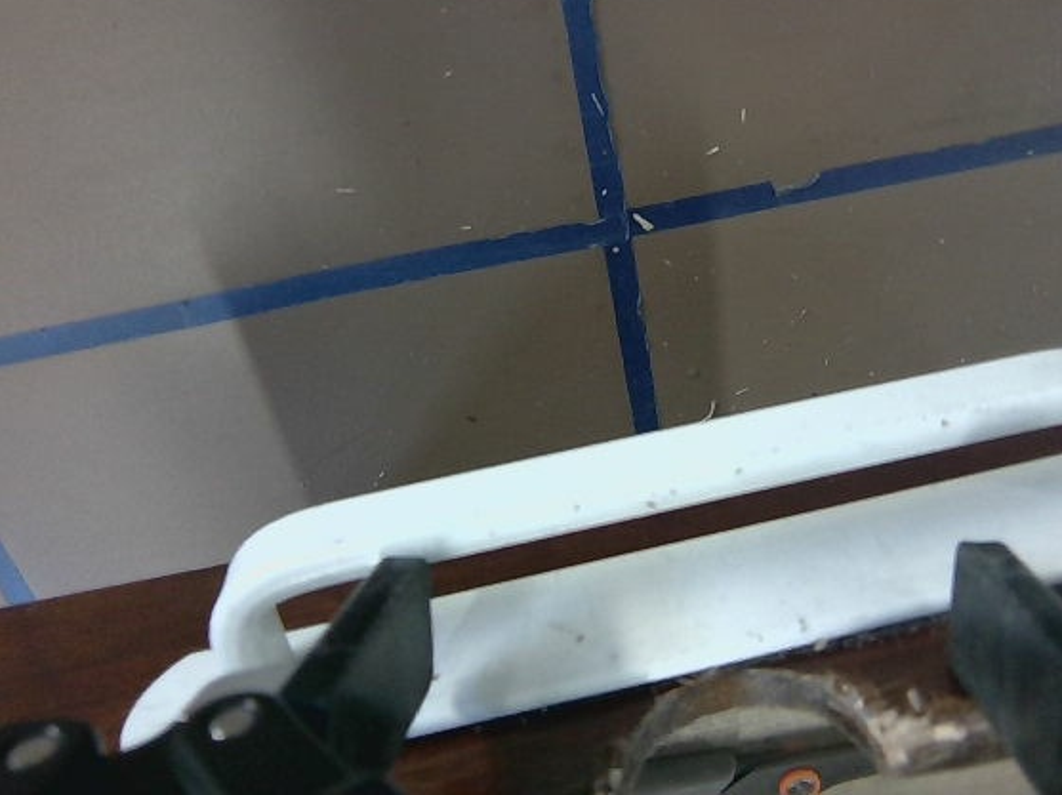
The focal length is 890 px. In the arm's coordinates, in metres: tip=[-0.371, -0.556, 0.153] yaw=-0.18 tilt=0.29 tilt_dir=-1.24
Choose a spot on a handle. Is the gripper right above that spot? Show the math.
Handle: pixel (715, 460)
Where the gripper would land: (597, 246)
Gap right in the image ≈ 0.004 m
Gap up in the image ≈ 0.022 m, after correcting for the viewing angle (in raw pixels, the point is below the landing spot)
Image right, in the arm's axes = (cos(yaw), sin(yaw)) = (cos(-0.18), sin(-0.18)) = (0.984, -0.179)
Image up, in the arm's axes = (-sin(yaw), cos(yaw)) = (0.179, 0.984)
Move = gap right × image right + gap up × image up = 0.004 × (0.984, -0.179) + 0.022 × (0.179, 0.984) = (0.008, 0.021) m
Target = tip + move = (-0.371, -0.556) + (0.008, 0.021) = (-0.363, -0.535) m
Distance to move = √(0.008² + 0.021²) = 0.022 m
Lined up (within 0.02 m)? 0.022 ≥ 0.02, so no
